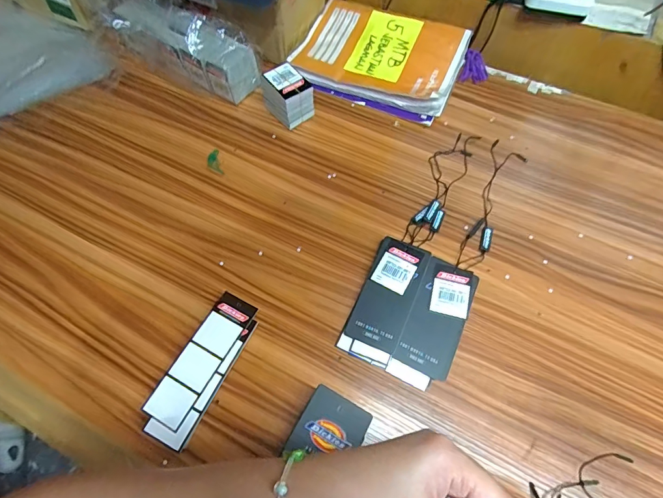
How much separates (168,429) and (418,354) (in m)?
0.220

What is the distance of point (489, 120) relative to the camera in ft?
1.613

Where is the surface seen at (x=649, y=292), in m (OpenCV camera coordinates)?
(0.307, 0.042, 0.387)

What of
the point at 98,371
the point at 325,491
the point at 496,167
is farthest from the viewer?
the point at 496,167

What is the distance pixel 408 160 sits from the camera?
0.467m

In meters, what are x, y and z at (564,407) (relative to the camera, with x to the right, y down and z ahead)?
(0.200, 0.136, 0.344)

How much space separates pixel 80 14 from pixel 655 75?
73.3cm

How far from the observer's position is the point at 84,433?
33.9cm

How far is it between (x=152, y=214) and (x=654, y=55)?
592mm

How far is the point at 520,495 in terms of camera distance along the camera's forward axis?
0.313 m

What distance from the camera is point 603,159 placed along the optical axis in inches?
18.16

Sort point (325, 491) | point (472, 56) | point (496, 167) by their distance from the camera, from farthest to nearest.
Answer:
point (472, 56), point (496, 167), point (325, 491)

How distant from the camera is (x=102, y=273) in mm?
408

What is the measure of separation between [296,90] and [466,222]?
0.240m

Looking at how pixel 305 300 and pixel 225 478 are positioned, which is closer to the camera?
pixel 225 478

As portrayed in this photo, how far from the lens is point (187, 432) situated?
0.328 meters

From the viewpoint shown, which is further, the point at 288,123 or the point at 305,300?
the point at 288,123

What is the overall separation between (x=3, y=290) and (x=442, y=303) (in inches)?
17.10

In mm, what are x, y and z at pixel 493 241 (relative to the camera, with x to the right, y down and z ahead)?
(167, -8, 413)

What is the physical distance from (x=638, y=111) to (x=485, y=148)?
21.1 centimetres

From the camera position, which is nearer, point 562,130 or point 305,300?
point 305,300

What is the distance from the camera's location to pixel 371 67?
1.700 ft

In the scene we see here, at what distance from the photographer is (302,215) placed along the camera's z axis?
0.436 m
